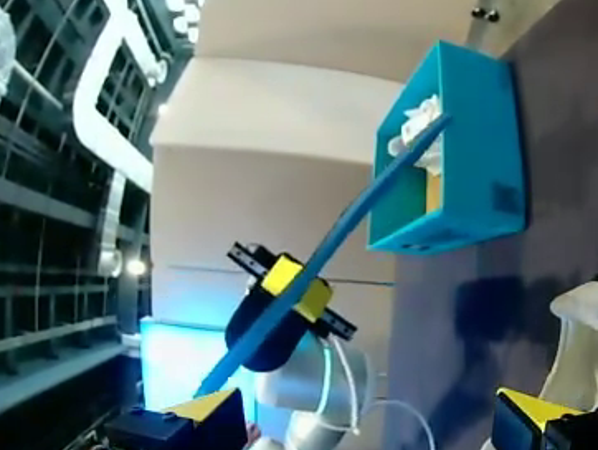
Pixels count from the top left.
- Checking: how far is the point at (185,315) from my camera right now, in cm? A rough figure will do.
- 197 centimetres
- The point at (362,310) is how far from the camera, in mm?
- 1997 millimetres
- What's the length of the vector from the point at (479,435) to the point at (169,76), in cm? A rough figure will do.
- 707 centimetres
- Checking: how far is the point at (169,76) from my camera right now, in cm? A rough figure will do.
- 603 centimetres
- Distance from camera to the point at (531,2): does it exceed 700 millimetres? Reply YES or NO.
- YES
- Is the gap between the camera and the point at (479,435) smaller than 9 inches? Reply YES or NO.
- NO
